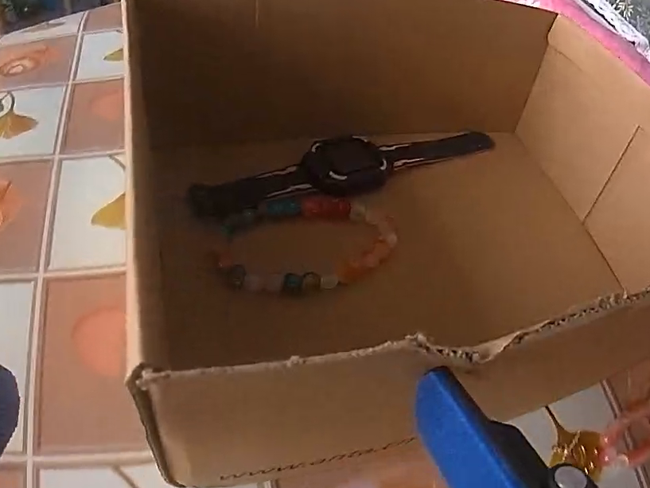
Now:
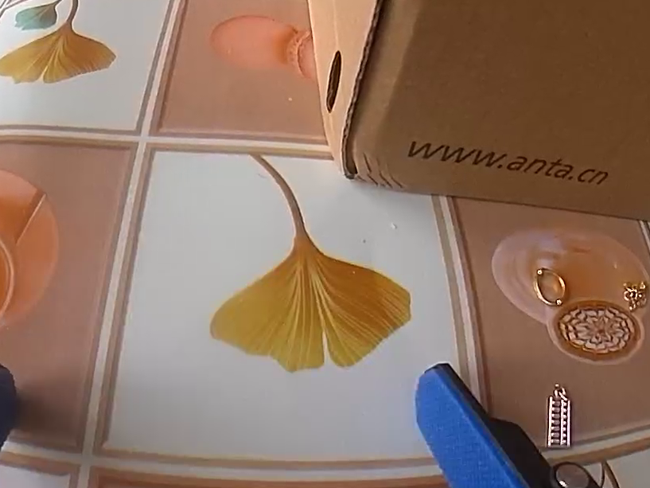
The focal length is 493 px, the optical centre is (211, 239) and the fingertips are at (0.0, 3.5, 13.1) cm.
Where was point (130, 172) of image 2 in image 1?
out of view
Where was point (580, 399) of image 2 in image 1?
out of view
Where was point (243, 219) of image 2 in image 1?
out of view
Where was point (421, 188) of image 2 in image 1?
[244, 482]
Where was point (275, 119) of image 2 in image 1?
[128, 429]
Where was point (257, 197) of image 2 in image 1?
out of view
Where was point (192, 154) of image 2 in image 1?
[68, 470]
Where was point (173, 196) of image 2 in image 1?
out of view
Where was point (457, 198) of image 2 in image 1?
[278, 479]
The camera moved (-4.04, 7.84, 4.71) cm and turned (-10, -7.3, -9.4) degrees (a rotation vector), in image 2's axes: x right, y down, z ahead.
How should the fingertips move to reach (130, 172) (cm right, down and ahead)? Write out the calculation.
Same point in image 1: out of view, so can't triangulate
Depth by eye ≈ 14.5 cm
Right of the camera = (x - centre x) · depth / focal length = (130 - 211) · 14.5 / 493 = -2.4 cm
Down from the camera = (y - centre y) · depth / focal length = (172 - 239) · 14.5 / 493 = -2.0 cm
Offset = (right, down, depth) - fingertips = (-2.4, -2.0, 14.5) - (0.0, 3.5, 13.1) = (-2.4, -5.5, 1.4) cm
Would the fingertips close on that exact spot? no
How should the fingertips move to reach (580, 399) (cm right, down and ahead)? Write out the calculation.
Same point in image 1: out of view, so can't triangulate
Depth by eye ≈ 10.6 cm
Right of the camera ≈ 10.6 cm
Down from the camera ≈ 4.6 cm
Offset = (right, down, depth) - fingertips = (10.6, 4.6, 10.6) - (0.0, 3.5, 13.1) = (10.6, 1.1, -2.5) cm
Would the fingertips close on that exact spot? no
